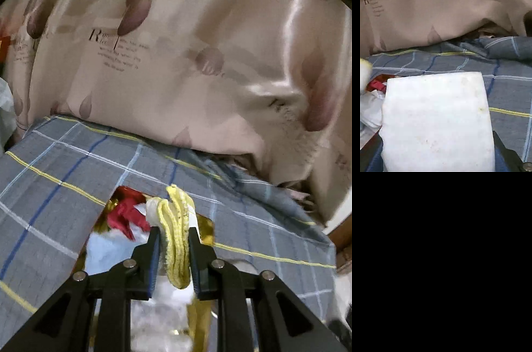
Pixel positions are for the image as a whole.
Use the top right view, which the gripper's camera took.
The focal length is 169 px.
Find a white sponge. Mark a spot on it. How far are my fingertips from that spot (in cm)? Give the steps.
Where the fingertips would meet: pixel (438, 136), depth ≈ 12.9 cm
White sponge: pixel (437, 125), depth ≈ 9.9 cm
Ahead = object depth - fingertip depth = 9.9 - 12.9 = -3.0 cm
Right of the fingertips ≈ -0.1 cm
Down from the fingertips ≈ -1.5 cm
Total distance = sqrt(ahead^2 + right^2 + down^2) = sqrt((-3.0)^2 + (-0.1)^2 + (-1.5)^2) = 3.4 cm
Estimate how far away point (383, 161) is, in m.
0.093
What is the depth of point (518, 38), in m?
0.369
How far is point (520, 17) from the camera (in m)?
0.315
